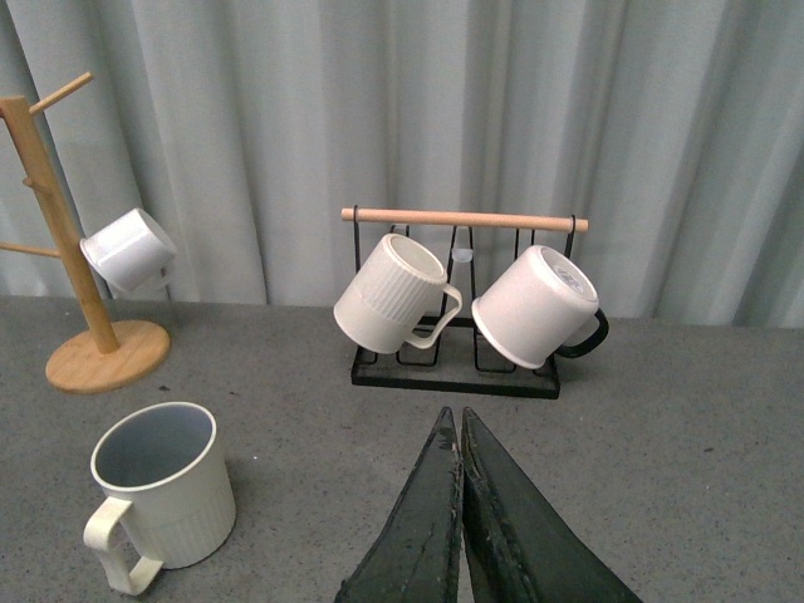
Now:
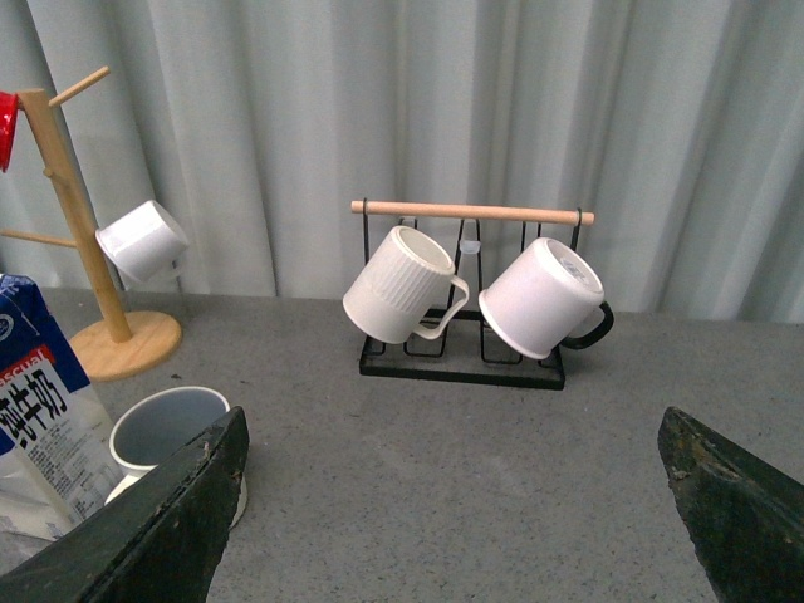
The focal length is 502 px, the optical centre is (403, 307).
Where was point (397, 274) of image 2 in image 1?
[388, 284]
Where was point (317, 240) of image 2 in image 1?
[308, 247]
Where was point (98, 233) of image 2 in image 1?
[83, 242]
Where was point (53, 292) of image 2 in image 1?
[39, 300]
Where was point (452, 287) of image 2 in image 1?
[445, 295]
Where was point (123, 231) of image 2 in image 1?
[108, 240]
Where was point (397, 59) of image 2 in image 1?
[387, 63]
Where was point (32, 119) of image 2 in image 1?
[12, 127]
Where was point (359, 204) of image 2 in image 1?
[350, 211]
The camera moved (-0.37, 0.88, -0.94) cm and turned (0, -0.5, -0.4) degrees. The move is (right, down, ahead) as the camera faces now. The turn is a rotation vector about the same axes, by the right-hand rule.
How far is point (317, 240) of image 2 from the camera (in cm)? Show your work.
Match in image 1: (308, 247)
Lens distortion: small
With the camera's turn undone = (308, 247) rotated by (0, 0.5, 0.4) degrees = (313, 246)
Parallax in y = 246 - 240 = 6 px, too small to triangulate
Depth by eye ≈ 66.6 cm
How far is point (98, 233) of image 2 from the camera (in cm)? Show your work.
Match in image 1: (83, 242)
Lens distortion: small
With the camera's turn undone = (83, 242) rotated by (0, 0.5, 0.4) degrees = (90, 240)
Parallax in x = 90 - 98 = -8 px, too small to triangulate
Depth by eye ≈ 52.6 cm
